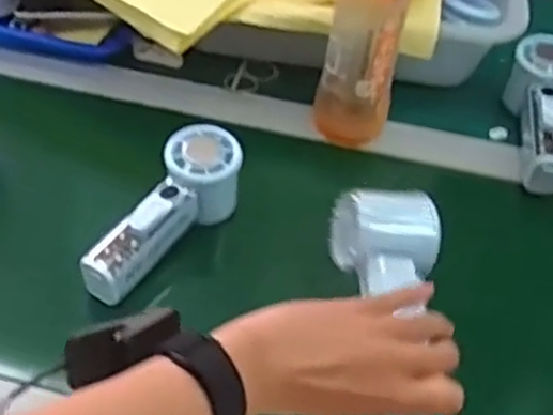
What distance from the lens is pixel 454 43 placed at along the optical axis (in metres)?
0.705

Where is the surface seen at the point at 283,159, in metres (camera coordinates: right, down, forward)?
(0.007, -0.048, 0.774)

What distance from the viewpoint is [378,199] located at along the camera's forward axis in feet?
1.695

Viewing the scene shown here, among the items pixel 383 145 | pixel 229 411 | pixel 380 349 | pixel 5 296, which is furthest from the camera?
pixel 5 296

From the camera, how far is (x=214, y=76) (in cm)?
74.4

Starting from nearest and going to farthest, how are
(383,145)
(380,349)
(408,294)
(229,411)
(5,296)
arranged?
1. (229,411)
2. (380,349)
3. (408,294)
4. (383,145)
5. (5,296)

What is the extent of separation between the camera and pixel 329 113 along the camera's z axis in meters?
0.663

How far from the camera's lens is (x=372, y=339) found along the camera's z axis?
44.4cm

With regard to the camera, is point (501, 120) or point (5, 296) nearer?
point (501, 120)

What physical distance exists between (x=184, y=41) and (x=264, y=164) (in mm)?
182

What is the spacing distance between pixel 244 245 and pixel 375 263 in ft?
0.970

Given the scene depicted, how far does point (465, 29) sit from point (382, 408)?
15.71 inches

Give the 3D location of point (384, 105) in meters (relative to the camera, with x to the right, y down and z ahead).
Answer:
(0.092, -0.087, 0.666)

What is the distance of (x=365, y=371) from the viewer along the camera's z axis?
43.0cm

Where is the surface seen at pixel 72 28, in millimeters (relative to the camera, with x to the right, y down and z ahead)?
(-198, -173, 745)

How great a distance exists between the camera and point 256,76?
75.0 cm

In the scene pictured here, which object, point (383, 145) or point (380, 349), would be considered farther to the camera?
point (383, 145)

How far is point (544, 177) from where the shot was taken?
0.649m

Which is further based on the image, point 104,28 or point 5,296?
point 5,296

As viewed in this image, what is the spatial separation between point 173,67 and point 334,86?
188mm

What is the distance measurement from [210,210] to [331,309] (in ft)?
0.609

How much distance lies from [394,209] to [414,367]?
4.54 inches

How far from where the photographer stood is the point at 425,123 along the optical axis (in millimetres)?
762
